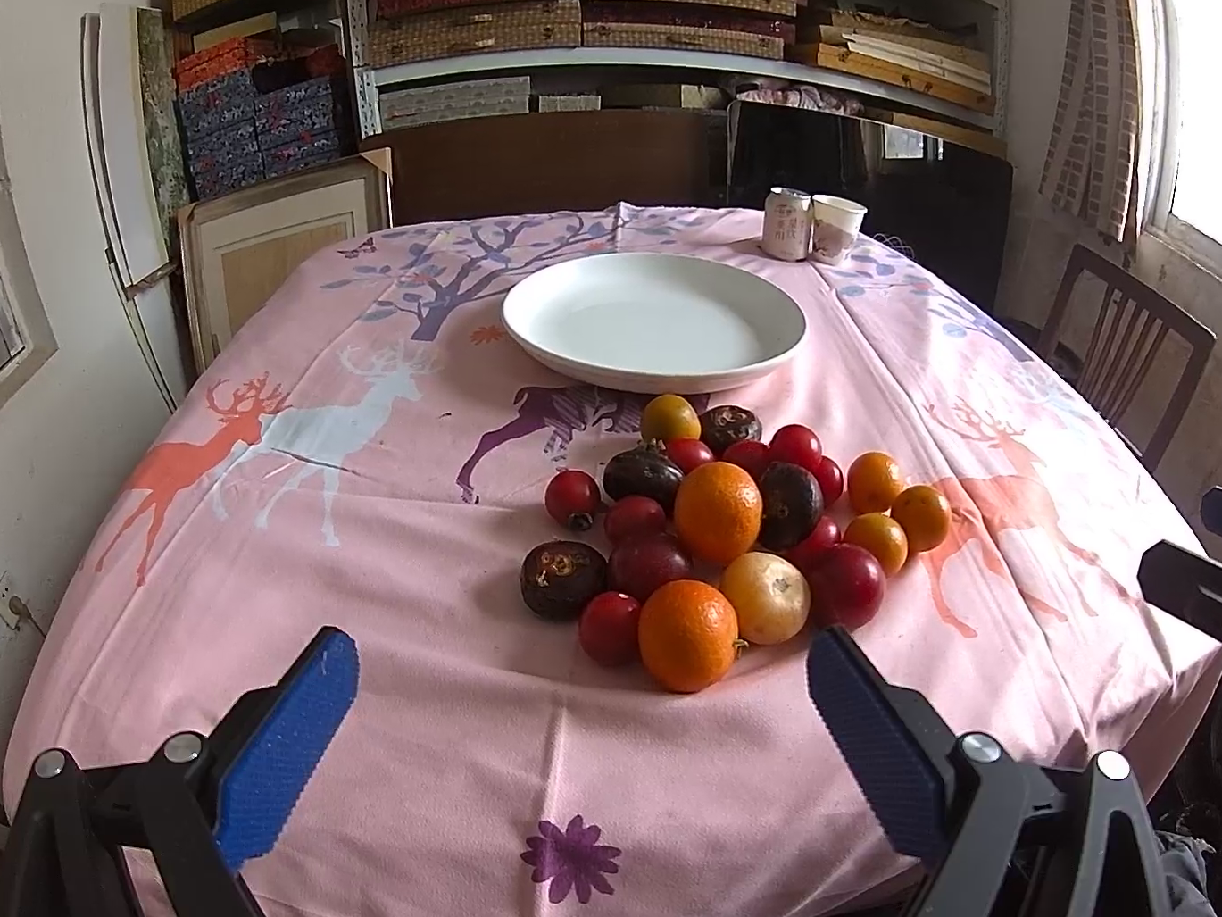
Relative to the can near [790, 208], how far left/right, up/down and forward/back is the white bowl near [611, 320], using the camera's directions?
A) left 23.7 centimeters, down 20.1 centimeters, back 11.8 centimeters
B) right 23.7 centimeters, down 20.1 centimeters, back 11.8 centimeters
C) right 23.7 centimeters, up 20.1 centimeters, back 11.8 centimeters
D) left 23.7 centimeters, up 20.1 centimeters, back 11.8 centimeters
A)
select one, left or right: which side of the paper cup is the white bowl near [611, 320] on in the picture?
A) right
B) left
B)
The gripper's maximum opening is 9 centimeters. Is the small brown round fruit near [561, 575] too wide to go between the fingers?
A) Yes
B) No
B)
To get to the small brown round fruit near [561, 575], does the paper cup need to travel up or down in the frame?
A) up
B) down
B)
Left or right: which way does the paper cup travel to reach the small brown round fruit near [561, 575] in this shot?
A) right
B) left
B)
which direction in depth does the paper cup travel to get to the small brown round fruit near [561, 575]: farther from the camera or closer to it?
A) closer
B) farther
A)
